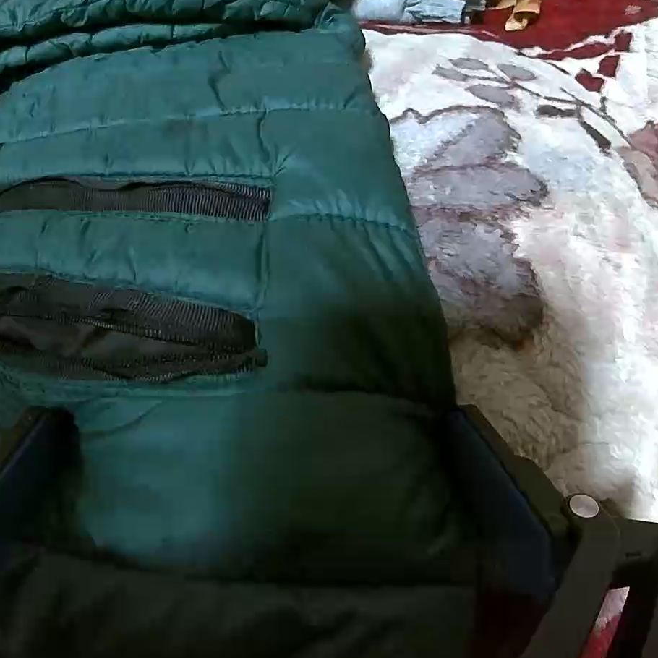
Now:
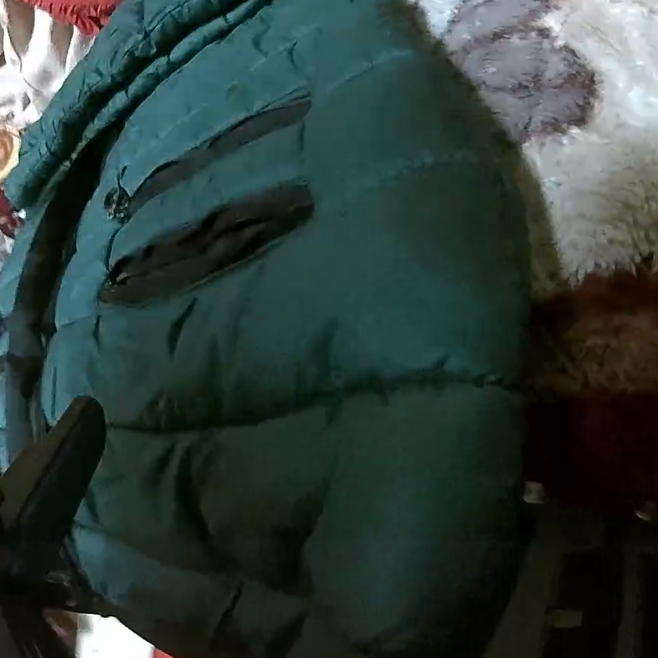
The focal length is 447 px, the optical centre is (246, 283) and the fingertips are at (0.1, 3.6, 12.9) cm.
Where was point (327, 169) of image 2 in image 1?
[285, 317]
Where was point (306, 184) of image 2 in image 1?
[254, 322]
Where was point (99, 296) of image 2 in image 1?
out of view
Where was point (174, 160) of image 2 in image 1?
[72, 178]
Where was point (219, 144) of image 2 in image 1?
[139, 193]
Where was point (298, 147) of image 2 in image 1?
[253, 263]
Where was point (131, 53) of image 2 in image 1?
[57, 14]
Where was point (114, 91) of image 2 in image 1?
[15, 43]
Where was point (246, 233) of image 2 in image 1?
[153, 347]
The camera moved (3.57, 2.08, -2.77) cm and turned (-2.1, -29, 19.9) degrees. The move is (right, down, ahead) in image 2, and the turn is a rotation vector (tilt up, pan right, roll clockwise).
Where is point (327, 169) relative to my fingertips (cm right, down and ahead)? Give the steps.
In image 1: (285, 317)
Lens distortion: small
Without the rotation = (285, 317) rotated by (2.1, 29, -19.9) degrees = (551, 242)
Parallax in x = 551 - 327 = 224 px
Pixels from centre = 551 - 246 = 305 px
Depth = (focal length × move right - pixels from centre × move ahead) / parallax = (447 × 3.57 - 305 × (-2.77)) / 224 = (1595.79 - (-844.85)) / 224 = 2440.64 / 224 = 10.9 cm
Right of the camera = (x - centre x) × depth / focal length = (327 - 246) × 10.9 / 447 = 2.0 cm
Down from the camera = (y - centre y) × depth / focal length = (169 - 283) × 10.9 / 447 = -2.8 cm
Offset = (right, down, depth) - fingertips = (2.0, -2.8, 10.9) - (0.1, 3.6, 12.9) = (1.9, -6.4, -2.0) cm
Between the fingers? no
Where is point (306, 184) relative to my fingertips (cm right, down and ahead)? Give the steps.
In image 1: (254, 322)
Lens distortion: small
Without the rotation = (254, 322) rotated by (2.1, 29, -19.9) degrees = (512, 261)
Parallax in x = 512 - 306 = 206 px
Pixels from centre = 512 - 246 = 266 px
Depth = (focal length × move right - pixels from centre × move ahead) / parallax = (447 × 3.57 - 266 × (-2.77)) / 206 = (1595.79 - (-736.82)) / 206 = 2332.61 / 206 = 11.3 cm
Right of the camera = (x - centre x) × depth / focal length = (306 - 246) × 11.3 / 447 = 1.5 cm
Down from the camera = (y - centre y) × depth / focal length = (184 - 283) × 11.3 / 447 = -2.5 cm
Offset = (right, down, depth) - fingertips = (1.5, -2.5, 11.3) - (0.1, 3.6, 12.9) = (1.4, -6.1, -1.6) cm
Between the fingers? no
